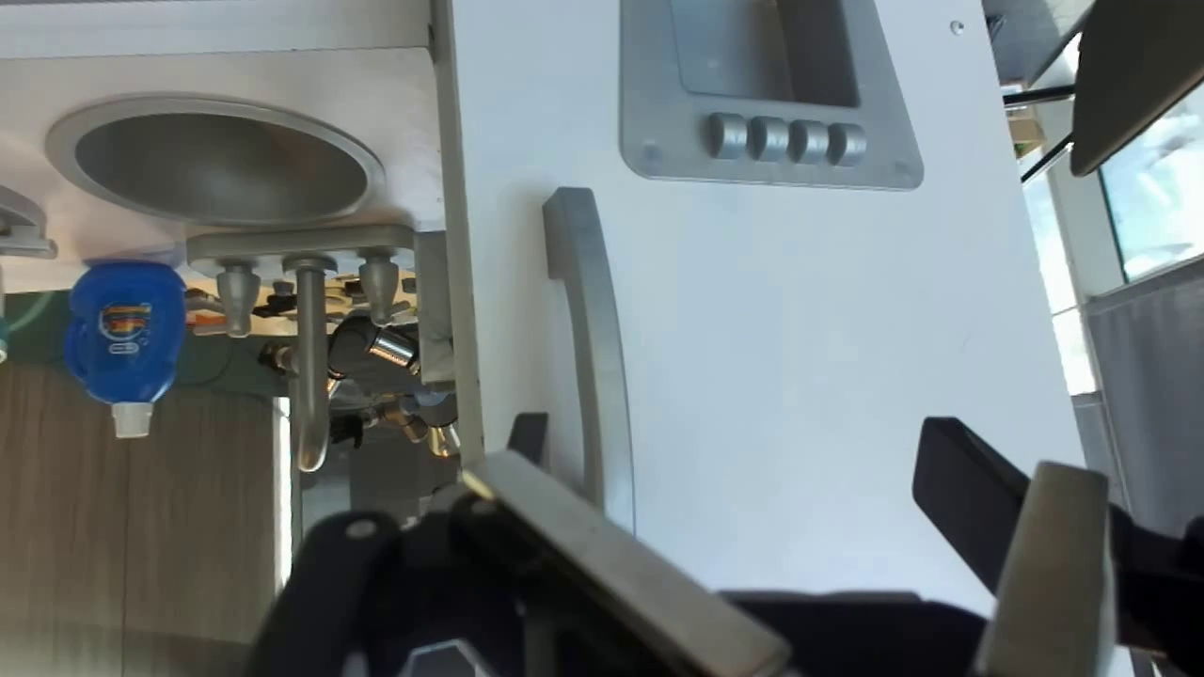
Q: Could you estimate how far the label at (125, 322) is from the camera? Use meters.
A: 0.490 m
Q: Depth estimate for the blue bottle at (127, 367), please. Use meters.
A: 0.489 m
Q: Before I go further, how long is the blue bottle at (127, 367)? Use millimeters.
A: 114 mm
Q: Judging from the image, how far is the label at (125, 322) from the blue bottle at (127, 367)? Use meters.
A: 0.032 m
